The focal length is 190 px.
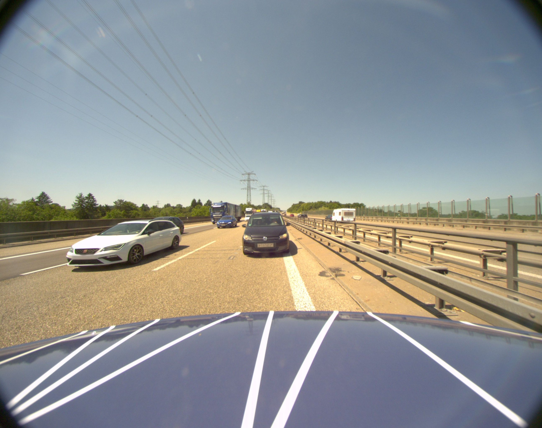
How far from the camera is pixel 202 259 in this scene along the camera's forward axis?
7.30 meters

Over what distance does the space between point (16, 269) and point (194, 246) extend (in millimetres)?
5964

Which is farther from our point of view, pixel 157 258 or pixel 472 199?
pixel 472 199

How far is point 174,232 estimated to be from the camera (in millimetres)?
8917

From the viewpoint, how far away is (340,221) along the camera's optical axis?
1256 inches

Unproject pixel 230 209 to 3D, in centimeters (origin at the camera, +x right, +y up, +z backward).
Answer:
(-828, 139, -3814)

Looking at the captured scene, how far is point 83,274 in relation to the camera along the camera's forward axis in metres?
5.74

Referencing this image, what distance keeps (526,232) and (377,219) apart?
25.9m

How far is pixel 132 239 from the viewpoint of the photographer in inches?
252

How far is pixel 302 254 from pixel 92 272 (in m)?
6.93

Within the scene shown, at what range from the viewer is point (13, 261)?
783cm

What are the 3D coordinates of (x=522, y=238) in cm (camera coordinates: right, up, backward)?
(1919, -170, -1458)

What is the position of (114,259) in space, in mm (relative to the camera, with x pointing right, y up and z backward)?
(-4649, -1283, -5621)

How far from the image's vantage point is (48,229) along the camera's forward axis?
1429cm

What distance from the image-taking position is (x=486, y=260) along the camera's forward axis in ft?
14.0

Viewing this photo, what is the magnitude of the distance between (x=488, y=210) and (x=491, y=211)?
302mm

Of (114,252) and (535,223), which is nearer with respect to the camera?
(114,252)

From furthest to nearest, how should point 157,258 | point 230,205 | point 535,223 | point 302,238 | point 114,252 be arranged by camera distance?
point 230,205
point 535,223
point 302,238
point 157,258
point 114,252

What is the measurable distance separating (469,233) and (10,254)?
3196 centimetres

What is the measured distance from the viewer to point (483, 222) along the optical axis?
21505mm

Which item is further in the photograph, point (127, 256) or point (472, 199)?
point (472, 199)

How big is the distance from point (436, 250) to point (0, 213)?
132m

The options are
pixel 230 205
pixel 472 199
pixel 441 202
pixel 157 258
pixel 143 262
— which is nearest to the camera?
pixel 143 262
